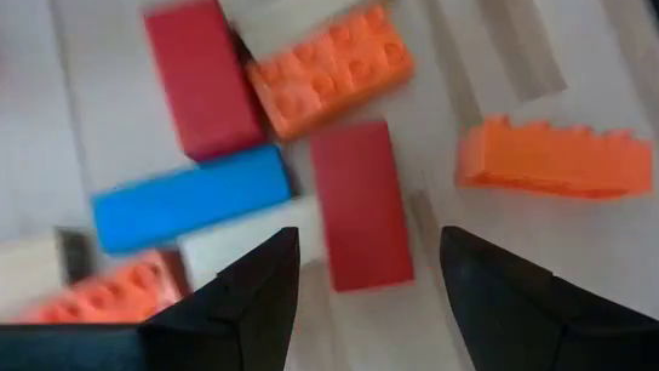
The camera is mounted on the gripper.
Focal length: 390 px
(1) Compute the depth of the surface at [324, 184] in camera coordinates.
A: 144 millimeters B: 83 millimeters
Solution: A: 144 millimeters
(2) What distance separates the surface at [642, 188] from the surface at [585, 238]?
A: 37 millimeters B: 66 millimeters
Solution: A: 37 millimeters
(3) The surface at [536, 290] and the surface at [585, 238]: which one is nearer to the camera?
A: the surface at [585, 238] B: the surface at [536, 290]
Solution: B: the surface at [536, 290]
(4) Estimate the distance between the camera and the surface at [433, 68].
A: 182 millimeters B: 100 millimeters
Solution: A: 182 millimeters
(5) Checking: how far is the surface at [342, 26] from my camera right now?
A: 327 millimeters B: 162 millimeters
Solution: B: 162 millimeters
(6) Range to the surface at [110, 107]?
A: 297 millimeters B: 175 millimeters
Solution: B: 175 millimeters
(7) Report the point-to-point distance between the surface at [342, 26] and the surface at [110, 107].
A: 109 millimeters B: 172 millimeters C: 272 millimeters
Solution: A: 109 millimeters
